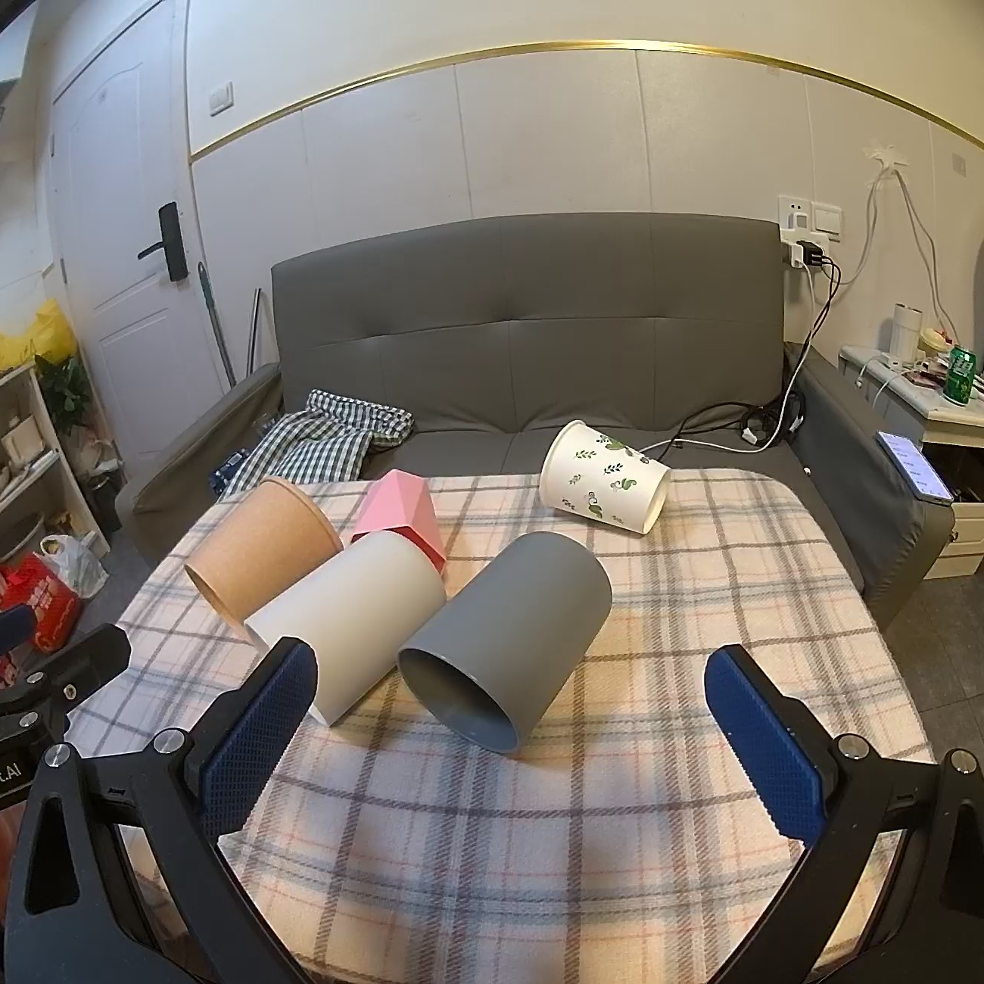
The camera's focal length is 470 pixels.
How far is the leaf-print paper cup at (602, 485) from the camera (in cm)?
33.6
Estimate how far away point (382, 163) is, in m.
0.82
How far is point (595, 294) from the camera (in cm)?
82.9
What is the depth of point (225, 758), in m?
0.06
